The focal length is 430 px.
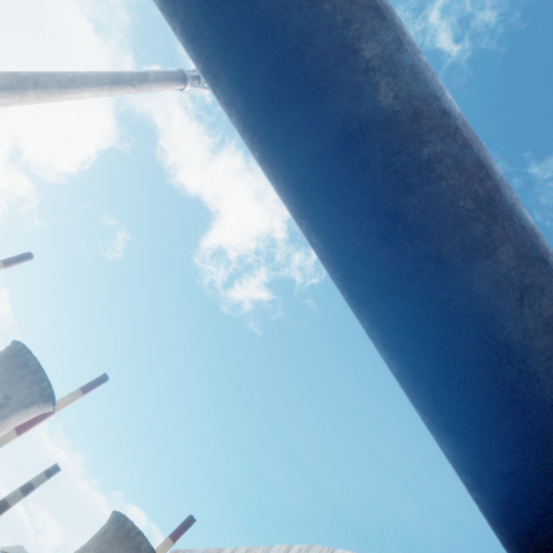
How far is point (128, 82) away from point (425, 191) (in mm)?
5335

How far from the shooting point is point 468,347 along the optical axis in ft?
3.82

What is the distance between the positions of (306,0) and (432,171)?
21.8 inches

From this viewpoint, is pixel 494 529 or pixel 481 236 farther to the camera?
pixel 494 529

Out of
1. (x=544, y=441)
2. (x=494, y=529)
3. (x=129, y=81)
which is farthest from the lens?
(x=129, y=81)

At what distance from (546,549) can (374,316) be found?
2.58 ft

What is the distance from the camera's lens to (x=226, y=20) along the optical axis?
1222 mm

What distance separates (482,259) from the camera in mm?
1147

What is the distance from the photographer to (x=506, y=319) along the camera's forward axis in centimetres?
114

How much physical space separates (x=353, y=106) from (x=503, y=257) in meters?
0.55

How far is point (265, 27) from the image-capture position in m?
1.18

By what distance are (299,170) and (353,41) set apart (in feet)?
1.14

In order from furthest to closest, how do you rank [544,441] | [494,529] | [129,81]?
1. [129,81]
2. [494,529]
3. [544,441]

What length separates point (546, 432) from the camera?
45.2 inches

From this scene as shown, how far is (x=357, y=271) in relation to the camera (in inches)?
50.0

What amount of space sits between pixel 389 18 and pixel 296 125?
38 cm

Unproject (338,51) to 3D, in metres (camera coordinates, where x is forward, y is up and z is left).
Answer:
(1.16, 0.58, -0.16)

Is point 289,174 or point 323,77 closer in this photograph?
point 323,77

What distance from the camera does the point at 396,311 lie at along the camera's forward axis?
1.23 metres

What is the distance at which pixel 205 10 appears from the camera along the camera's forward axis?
4.09ft

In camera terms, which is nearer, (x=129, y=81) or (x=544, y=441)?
(x=544, y=441)

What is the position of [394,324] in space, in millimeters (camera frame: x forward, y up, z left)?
(1259, -140, -334)

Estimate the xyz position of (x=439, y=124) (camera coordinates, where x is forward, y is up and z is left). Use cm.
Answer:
(118, 40, -42)
